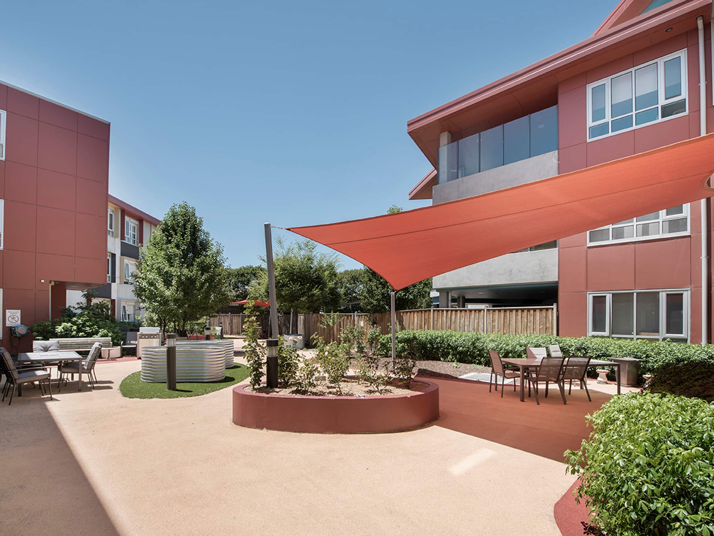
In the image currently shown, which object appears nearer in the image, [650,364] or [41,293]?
[650,364]

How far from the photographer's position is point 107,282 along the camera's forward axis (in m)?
24.7

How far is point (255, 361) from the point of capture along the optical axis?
5.90 metres

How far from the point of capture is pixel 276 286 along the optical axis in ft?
67.9

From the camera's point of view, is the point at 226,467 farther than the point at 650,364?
No

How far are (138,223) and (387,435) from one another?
29.5m

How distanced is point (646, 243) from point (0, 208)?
19.3 meters

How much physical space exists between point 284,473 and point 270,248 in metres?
3.62

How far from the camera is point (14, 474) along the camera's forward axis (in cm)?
398

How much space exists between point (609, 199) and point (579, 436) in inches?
114

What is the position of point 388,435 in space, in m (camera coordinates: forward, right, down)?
(5.10, 0.39, 2.03)

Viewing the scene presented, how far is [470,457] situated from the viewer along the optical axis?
4371 millimetres

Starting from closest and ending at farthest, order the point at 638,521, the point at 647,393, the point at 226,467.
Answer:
the point at 638,521
the point at 647,393
the point at 226,467

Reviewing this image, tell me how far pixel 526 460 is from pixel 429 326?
10169 millimetres

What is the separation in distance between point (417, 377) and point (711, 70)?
9735 millimetres

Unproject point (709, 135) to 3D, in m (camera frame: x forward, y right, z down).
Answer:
(3.44, 2.88, -1.08)

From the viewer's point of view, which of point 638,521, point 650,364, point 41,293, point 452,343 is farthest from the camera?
point 41,293

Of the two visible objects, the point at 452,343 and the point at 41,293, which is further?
the point at 41,293

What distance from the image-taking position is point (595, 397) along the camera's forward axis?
7.63 metres

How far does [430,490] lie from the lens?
3.56m

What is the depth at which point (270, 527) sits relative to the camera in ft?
9.64

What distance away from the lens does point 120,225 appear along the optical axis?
26.6 m

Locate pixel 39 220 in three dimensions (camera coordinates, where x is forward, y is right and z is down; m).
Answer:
(14.75, -11.13, -1.66)
